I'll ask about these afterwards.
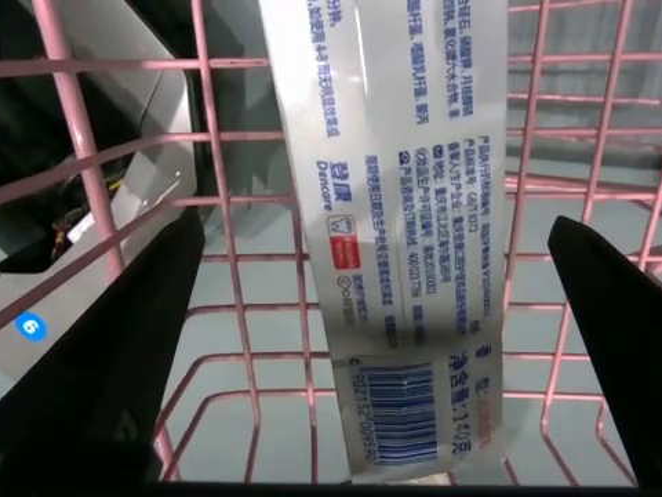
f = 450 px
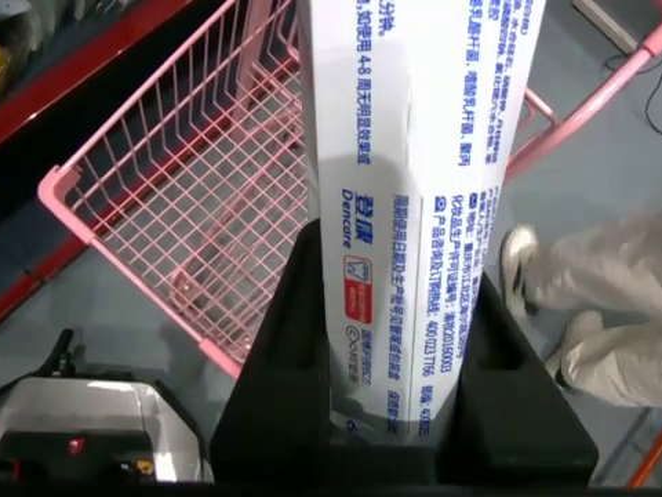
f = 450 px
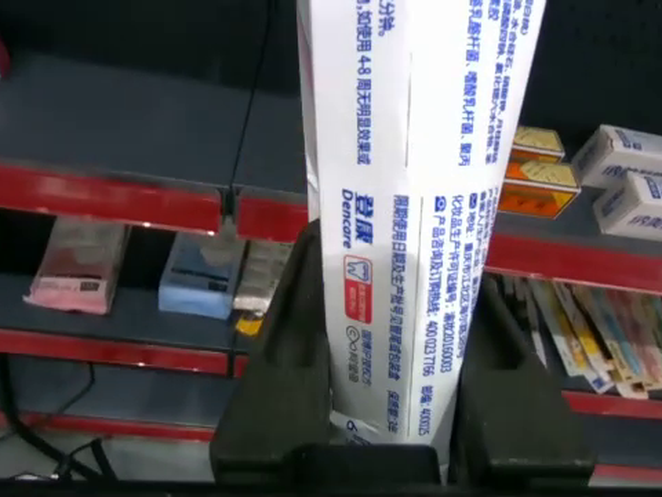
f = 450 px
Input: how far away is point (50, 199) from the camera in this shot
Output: approx. 401 mm
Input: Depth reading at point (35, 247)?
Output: approx. 783 mm
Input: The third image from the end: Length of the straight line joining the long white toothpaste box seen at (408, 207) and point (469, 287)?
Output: approx. 23 mm
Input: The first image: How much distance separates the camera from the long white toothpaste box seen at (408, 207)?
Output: approx. 87 mm
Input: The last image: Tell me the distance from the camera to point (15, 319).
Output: approx. 722 mm
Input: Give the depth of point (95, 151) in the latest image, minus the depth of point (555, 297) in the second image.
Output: -772 mm
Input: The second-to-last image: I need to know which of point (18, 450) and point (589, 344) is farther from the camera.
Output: point (589, 344)
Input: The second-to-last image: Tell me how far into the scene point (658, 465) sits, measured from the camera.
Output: approx. 1286 mm
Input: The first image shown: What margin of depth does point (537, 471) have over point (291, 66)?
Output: approx. 945 mm
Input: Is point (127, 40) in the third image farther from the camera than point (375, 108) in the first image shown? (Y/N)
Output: Y
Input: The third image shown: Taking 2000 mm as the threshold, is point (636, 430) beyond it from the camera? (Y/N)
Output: N
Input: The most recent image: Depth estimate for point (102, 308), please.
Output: approx. 734 mm
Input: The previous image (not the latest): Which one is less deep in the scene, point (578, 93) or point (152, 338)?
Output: point (152, 338)
